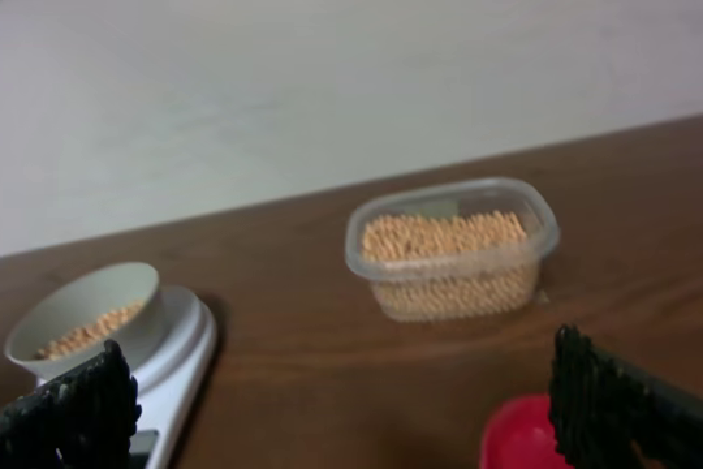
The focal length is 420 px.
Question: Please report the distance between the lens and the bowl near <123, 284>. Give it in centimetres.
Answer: 39.5 cm

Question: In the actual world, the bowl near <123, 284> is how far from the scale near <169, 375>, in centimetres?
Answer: 11.0 cm

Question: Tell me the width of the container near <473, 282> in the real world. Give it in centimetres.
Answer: 15.2 cm

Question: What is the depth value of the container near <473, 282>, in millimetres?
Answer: 316 mm

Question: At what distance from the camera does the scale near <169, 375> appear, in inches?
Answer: 13.3 in

